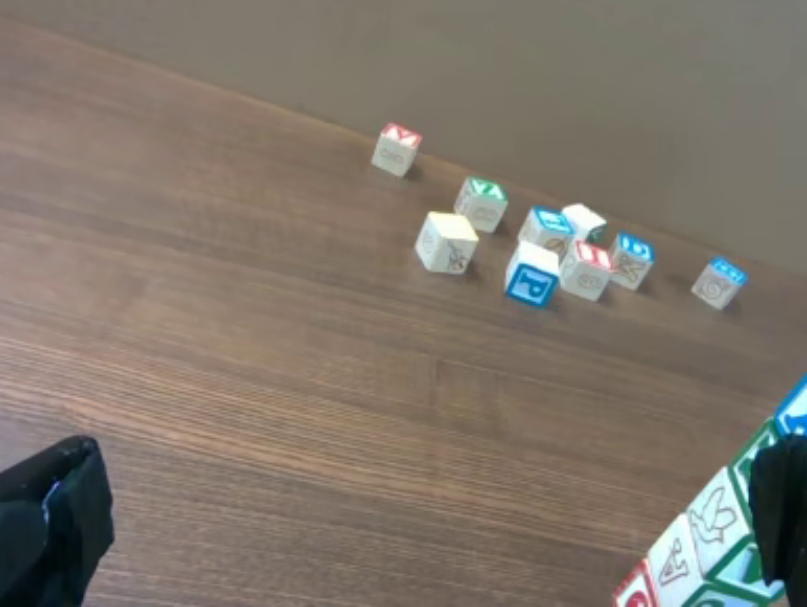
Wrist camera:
the tower at [718, 524] left-right relation to gripper: right
the tower at [718, 524] depth value: 25.0 centimetres
